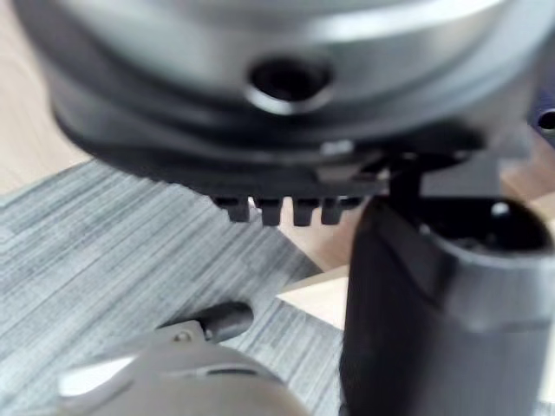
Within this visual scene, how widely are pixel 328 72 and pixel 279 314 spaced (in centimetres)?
56.5

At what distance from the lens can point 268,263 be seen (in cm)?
58.7

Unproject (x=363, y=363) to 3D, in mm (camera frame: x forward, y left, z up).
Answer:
(57, -16, -31)

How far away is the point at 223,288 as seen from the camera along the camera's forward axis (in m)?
0.540

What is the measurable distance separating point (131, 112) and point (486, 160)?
0.068 m

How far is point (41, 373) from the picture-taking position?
0.411 metres

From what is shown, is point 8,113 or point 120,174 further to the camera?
point 120,174

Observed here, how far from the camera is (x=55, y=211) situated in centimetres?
48.3

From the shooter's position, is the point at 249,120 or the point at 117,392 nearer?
the point at 249,120

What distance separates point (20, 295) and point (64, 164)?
238 mm

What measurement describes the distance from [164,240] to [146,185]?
0.412 feet

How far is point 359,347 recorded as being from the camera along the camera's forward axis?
5.9 centimetres

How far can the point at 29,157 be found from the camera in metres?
0.414

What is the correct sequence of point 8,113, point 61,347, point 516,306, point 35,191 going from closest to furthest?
point 516,306 < point 8,113 < point 61,347 < point 35,191

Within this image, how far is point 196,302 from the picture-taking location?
0.515 metres

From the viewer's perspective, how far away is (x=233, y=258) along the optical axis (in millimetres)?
564

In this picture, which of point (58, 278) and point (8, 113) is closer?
point (8, 113)

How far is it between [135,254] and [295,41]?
0.561 meters

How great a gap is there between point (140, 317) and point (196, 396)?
15.89 inches

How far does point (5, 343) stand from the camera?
16.01 inches

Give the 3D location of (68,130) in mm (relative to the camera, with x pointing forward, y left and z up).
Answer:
(57, 49, 21)

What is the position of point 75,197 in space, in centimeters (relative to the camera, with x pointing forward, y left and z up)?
(50.1, 41.4, 5.3)

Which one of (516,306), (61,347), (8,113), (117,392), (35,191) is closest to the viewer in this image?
(516,306)
